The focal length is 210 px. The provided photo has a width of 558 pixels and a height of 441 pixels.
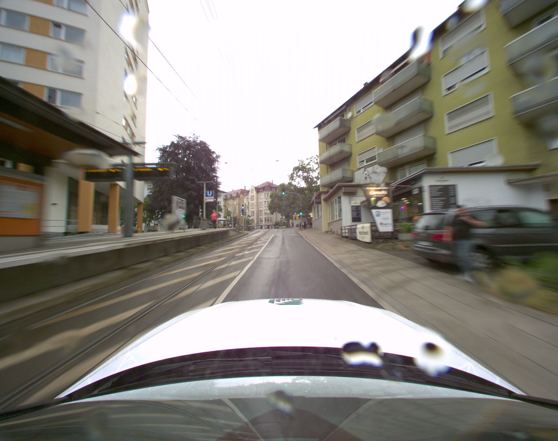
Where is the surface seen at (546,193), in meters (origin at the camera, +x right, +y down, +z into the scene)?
(13.32, -1.29, 10.56)

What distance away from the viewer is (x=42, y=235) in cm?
566

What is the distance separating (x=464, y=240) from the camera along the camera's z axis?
186 inches

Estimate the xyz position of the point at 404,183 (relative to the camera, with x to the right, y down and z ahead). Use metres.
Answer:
(7.70, -2.26, 13.26)

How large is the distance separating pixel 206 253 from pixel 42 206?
207 inches

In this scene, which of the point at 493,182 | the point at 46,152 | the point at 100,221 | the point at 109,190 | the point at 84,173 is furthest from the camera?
the point at 100,221

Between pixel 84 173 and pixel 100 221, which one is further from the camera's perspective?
pixel 100 221

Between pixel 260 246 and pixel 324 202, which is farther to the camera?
pixel 324 202

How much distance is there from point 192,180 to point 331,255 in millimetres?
36442

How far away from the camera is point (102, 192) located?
25397 millimetres

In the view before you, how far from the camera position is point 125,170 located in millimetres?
9178

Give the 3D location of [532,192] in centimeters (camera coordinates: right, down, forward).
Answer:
(1315, -140, 1099)

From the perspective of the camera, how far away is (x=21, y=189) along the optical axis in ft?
16.9

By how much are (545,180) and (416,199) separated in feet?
23.2

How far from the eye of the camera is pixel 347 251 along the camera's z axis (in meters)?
9.31

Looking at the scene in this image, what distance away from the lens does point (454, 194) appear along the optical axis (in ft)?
36.5

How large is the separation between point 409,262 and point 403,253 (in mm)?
1424

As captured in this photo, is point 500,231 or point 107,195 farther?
point 107,195

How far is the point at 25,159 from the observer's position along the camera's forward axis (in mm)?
5651

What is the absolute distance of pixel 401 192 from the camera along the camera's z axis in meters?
13.9

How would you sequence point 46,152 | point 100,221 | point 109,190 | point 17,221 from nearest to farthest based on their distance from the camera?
1. point 17,221
2. point 46,152
3. point 109,190
4. point 100,221

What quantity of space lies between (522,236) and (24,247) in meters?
11.3

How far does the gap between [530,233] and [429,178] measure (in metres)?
6.89
